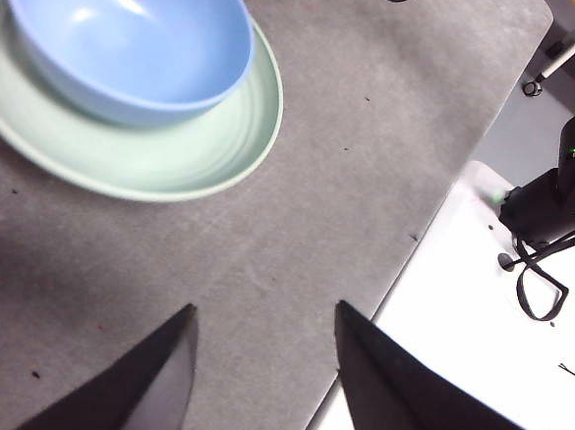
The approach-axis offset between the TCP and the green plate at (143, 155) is 231 millimeters.
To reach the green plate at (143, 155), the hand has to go left.
